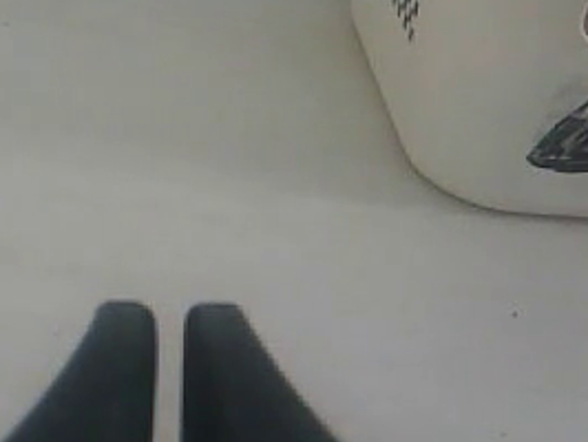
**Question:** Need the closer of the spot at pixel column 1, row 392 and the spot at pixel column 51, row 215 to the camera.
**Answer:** spot at pixel column 1, row 392

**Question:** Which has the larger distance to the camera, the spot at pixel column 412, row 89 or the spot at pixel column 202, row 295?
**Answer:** spot at pixel column 412, row 89

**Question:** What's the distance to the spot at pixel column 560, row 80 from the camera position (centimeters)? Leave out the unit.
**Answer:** 32.4

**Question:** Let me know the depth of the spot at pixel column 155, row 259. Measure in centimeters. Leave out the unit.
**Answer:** 32.0

